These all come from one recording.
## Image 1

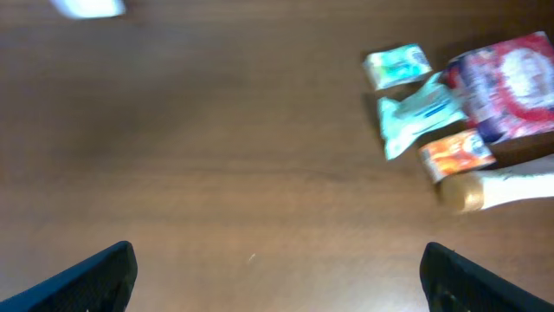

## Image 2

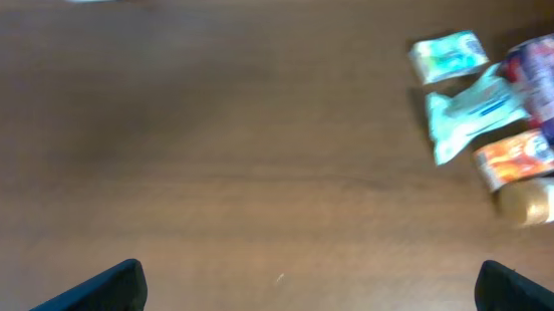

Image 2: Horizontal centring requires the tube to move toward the left.
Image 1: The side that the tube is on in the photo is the right.
